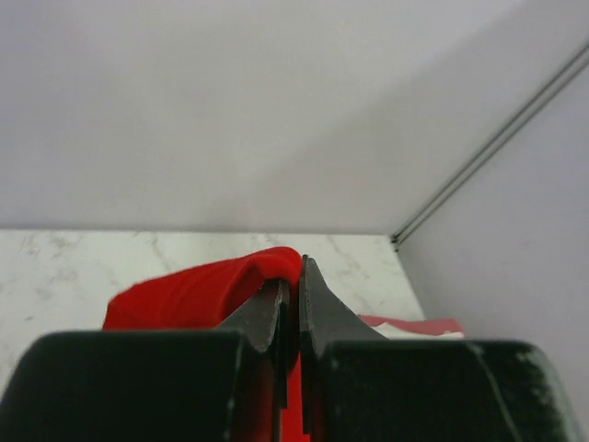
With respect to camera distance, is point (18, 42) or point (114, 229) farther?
point (114, 229)

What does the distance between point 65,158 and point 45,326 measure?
0.267m

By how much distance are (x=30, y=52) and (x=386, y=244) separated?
2.779ft

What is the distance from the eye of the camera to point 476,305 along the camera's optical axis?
844mm

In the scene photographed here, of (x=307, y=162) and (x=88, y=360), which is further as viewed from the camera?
(x=307, y=162)

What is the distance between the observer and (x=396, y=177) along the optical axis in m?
0.826

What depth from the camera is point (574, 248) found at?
66.8 cm

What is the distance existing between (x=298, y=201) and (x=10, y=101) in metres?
0.517

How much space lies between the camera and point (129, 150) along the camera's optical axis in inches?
22.57

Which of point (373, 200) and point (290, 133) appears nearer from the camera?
point (290, 133)

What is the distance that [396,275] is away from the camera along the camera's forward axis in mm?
944

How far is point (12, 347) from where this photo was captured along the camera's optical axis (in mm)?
533

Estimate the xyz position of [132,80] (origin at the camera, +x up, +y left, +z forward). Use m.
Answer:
(0.193, 0.226, 0.484)

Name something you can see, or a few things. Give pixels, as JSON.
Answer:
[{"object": "red t-shirt", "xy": [198, 290]}]

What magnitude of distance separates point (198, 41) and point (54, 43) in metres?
0.166

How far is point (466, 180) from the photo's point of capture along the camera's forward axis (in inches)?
34.44

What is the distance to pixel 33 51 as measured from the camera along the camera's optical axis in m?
0.423

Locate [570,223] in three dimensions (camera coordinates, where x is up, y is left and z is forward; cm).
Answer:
(-0.1, -51.2, 67.5)
